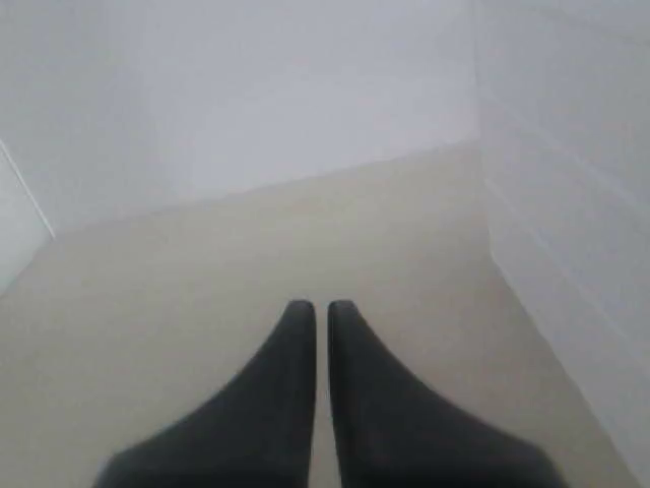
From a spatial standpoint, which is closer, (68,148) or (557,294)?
(557,294)

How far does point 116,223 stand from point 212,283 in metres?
0.27

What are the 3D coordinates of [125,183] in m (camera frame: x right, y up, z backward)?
(-0.275, 0.053, -0.699)

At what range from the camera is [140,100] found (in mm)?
640

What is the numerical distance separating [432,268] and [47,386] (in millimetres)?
355

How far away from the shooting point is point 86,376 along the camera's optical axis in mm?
438

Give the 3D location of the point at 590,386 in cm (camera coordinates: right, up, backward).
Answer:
(16.0, -9.9, -30.2)

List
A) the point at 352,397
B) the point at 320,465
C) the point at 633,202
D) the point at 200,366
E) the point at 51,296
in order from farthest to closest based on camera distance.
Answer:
the point at 51,296 → the point at 200,366 → the point at 320,465 → the point at 633,202 → the point at 352,397

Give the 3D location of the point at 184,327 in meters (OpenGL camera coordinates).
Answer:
(-0.129, -0.099, -0.467)

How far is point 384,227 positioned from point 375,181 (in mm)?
114

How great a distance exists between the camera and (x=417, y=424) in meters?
0.06

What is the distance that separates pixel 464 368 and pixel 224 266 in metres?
0.29

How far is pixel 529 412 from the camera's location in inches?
12.35

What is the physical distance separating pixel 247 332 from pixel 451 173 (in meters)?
0.32

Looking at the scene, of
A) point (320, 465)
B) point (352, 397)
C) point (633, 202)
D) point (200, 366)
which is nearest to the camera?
point (352, 397)

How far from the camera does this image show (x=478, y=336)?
14.85 inches

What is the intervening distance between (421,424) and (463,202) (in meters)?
0.51

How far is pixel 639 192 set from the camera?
0.21 meters

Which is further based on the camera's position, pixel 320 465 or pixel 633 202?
pixel 320 465

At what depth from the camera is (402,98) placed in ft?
2.11

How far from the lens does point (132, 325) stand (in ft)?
1.61

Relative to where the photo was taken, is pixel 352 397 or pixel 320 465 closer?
pixel 352 397

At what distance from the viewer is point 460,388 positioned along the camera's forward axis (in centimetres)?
33.9
